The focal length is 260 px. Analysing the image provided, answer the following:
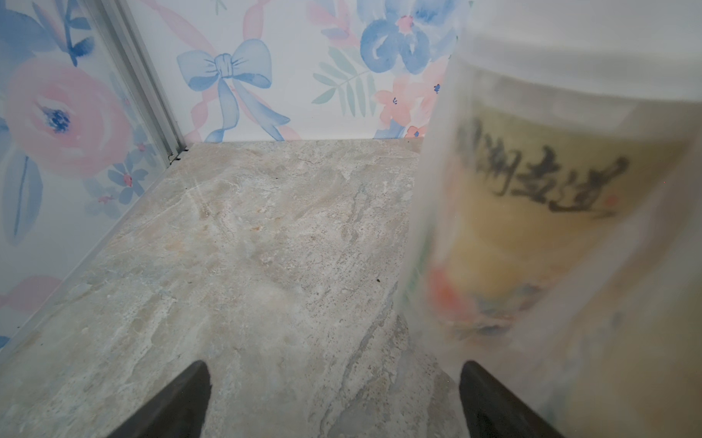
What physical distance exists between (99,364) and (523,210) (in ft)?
0.890

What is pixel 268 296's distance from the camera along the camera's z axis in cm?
21.2

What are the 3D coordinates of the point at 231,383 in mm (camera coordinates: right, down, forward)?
(-79, 102, 163)

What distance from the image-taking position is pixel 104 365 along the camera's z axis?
17.1 cm

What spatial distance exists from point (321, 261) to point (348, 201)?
0.292ft

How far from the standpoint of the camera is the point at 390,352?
0.179 metres

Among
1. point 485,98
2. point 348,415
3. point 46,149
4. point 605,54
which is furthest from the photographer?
point 46,149

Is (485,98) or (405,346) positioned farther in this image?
(405,346)

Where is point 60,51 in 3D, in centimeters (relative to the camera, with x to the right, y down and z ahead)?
(-33.9, -18.3, 28.7)

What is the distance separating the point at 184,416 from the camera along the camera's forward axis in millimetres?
75

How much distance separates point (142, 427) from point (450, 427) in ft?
0.507

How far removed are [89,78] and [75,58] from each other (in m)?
0.022

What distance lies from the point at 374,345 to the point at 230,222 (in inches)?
7.65

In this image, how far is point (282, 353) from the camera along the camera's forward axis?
0.178m

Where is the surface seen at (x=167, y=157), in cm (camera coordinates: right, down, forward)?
(-32.0, -10.0, 43.4)

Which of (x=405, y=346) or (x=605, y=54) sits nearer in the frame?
(x=605, y=54)

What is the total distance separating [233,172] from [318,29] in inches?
8.89

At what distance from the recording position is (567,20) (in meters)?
0.069

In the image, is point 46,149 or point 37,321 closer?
point 37,321

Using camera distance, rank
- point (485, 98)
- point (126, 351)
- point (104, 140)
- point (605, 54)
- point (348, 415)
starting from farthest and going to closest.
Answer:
point (104, 140), point (126, 351), point (348, 415), point (485, 98), point (605, 54)

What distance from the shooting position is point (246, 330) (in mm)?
189

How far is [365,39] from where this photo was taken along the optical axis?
380mm

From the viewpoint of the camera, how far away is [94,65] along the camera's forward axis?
32.8 cm
